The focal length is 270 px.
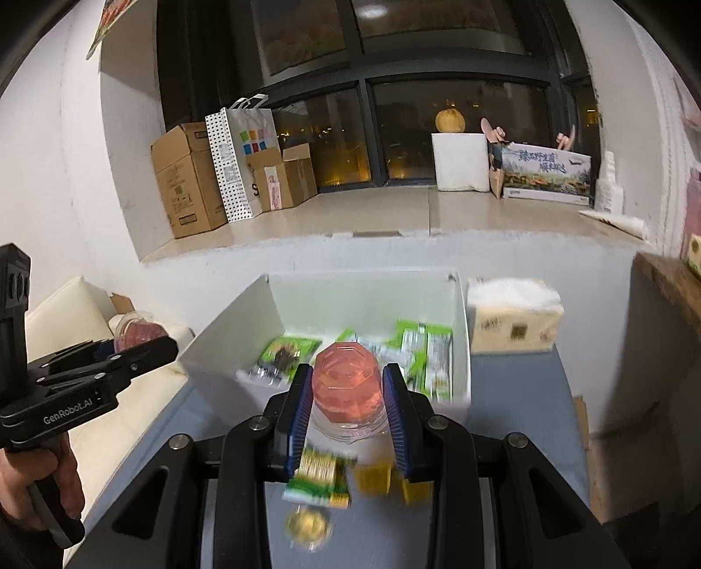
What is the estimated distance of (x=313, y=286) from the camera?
0.395 meters

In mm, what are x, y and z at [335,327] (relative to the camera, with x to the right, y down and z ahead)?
(-16, 38, 423)

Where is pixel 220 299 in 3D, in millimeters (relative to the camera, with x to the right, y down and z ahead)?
(-343, -9, 682)

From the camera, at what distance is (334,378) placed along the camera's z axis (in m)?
0.127

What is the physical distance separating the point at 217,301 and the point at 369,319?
1.617 ft

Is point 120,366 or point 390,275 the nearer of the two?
point 120,366

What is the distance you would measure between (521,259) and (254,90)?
119.5cm

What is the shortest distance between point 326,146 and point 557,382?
1.028 metres

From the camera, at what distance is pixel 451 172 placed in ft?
2.227

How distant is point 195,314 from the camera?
29.95 inches

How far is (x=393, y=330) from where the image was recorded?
1.288ft

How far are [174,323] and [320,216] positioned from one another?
648 mm

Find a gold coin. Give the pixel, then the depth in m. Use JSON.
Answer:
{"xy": [306, 525], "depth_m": 0.177}

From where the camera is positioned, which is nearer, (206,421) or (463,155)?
(206,421)

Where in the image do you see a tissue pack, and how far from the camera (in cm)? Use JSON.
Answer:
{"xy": [512, 320], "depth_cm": 29.9}

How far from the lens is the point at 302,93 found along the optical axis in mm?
774

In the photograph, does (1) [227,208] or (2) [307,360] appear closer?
(2) [307,360]

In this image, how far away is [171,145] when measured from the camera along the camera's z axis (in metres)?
0.648

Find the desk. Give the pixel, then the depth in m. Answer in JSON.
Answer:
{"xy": [517, 394], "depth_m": 0.272}

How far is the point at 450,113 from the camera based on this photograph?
24.19 inches

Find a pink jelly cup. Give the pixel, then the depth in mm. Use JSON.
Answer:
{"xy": [348, 385], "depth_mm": 125}

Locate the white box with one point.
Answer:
[460,350]
